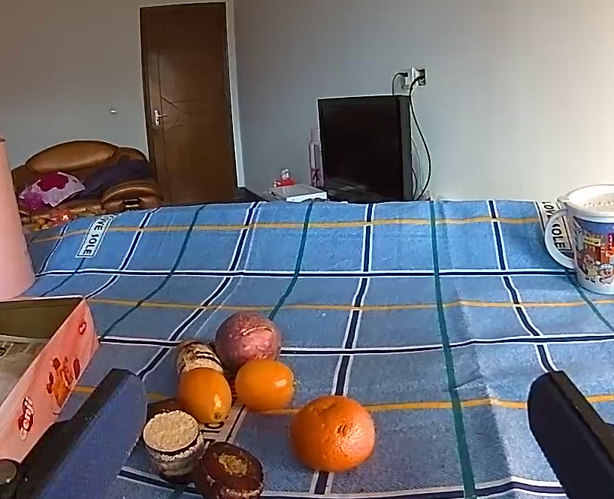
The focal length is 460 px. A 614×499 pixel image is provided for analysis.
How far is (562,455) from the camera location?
0.268 ft

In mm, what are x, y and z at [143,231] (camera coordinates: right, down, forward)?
(-225, -23, 609)

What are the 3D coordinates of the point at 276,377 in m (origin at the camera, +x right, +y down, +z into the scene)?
(-0.021, 0.083, 0.293)

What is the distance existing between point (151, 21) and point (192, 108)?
1004 mm

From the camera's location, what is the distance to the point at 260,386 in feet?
0.952

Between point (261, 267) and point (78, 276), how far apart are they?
10.01 inches

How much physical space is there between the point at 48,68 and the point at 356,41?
3.125 m

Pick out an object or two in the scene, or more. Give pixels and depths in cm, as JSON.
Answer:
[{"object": "blue plaid cloth", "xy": [594, 347], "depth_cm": 31.5}, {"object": "dark brown round fruit", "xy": [230, 476], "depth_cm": 21.0}, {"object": "dark television", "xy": [365, 148], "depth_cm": 197.0}, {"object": "large orange", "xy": [333, 433], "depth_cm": 22.8}, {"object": "purple round fruit", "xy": [246, 341], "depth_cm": 31.7}, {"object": "dark patterned bottle", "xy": [198, 358], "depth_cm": 30.9}]

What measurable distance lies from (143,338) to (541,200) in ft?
4.346

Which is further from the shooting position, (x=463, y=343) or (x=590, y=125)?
(x=590, y=125)

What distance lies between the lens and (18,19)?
3.359 metres

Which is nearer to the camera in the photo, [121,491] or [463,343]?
[121,491]

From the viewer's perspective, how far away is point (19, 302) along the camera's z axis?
385mm

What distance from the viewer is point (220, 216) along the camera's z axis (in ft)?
1.989

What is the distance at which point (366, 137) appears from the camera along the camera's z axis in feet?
6.401

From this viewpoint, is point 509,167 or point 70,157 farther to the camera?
point 70,157

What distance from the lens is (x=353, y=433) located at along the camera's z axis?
0.229m

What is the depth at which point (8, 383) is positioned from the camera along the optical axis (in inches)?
12.72
